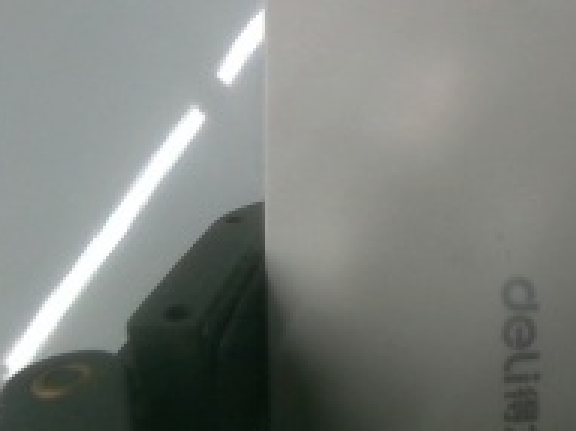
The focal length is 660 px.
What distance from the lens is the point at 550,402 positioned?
7.1cm

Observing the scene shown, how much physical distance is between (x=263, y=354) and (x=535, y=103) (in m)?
0.044

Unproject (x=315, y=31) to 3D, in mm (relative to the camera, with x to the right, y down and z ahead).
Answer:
(3, -22, 79)

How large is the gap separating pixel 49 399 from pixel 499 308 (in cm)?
4.7

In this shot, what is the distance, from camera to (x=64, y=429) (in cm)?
6.4

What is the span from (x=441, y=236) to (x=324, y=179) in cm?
1.5

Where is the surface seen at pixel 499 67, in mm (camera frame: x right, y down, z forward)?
(25, -18, 74)

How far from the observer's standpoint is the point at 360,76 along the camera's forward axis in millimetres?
77

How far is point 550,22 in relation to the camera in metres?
0.074

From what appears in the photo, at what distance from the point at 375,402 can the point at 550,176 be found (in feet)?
0.110

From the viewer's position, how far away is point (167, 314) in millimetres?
72

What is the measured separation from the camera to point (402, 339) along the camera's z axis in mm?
75

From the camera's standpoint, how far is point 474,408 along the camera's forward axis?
7.3cm

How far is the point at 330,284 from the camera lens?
77 mm

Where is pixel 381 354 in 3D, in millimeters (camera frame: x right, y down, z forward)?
(11, 16, 75)

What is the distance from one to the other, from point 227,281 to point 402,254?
2.0 centimetres

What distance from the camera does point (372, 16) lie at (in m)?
0.077
